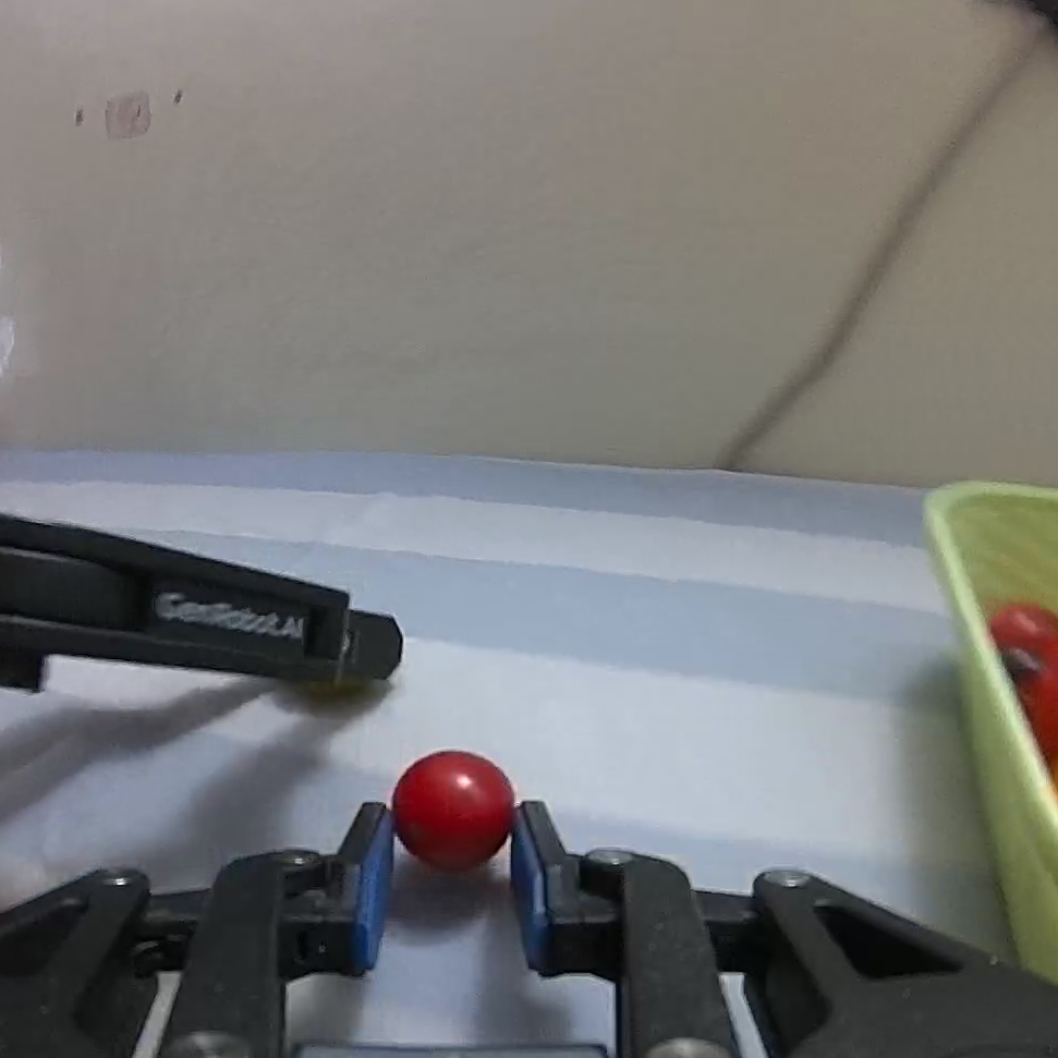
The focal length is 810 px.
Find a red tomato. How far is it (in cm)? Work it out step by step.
Location: (452, 803)
Edge pixels: (439, 869), (463, 752)
Apparent span = sqrt((463 - 439)^2 + (869 - 752)^2) = 119 px
Physical span ≈ 2.2 cm
Distance = focal length * physical span / apparent span = 810 * 2.2 / 119 = 15.0 cm
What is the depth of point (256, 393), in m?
0.46
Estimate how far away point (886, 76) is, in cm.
26.2
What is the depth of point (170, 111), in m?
0.37
